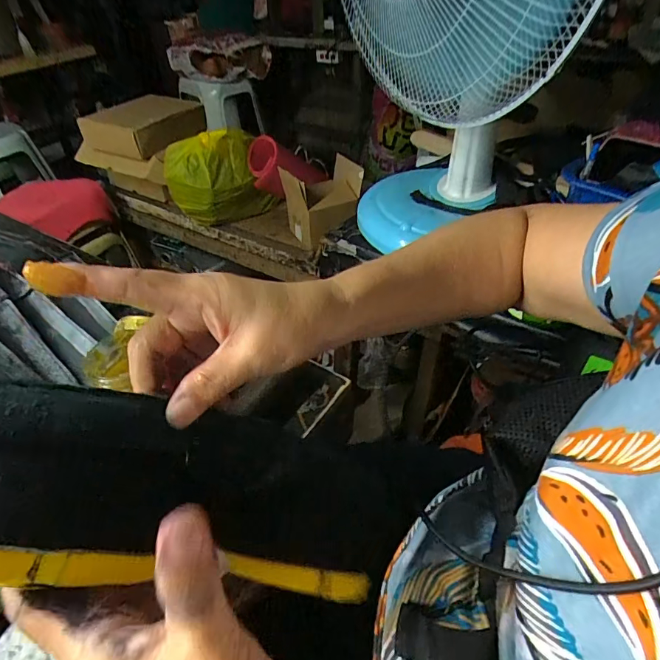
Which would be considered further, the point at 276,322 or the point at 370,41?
the point at 370,41

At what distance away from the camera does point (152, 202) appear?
4.312 feet

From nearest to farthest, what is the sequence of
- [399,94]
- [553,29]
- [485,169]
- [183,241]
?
[553,29] → [399,94] → [485,169] → [183,241]

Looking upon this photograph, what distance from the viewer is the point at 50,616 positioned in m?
0.16

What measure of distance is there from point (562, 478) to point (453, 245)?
17.1 cm

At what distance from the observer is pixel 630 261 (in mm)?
248

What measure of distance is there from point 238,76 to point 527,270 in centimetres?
218.2

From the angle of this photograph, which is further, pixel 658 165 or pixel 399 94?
pixel 399 94

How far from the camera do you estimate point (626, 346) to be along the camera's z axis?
264mm

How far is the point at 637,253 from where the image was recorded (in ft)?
0.80

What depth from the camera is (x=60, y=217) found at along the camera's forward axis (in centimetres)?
133.8

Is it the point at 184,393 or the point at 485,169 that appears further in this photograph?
the point at 485,169

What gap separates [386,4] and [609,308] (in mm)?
418

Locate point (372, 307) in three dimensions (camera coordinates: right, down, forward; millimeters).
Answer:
(27, -14, 272)

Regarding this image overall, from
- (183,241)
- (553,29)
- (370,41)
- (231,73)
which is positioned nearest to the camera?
(553,29)

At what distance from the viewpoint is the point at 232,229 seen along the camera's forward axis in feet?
3.75

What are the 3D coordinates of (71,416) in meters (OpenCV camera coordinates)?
(-0.115, 0.038, 0.192)

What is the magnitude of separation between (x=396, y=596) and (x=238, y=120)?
98.54 inches

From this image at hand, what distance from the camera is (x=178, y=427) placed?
0.22 meters

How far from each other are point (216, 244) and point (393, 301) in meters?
1.02

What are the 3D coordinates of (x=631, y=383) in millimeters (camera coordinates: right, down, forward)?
(152, 27, 217)

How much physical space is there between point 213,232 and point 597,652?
1174 mm

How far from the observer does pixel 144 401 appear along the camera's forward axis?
21.7 cm
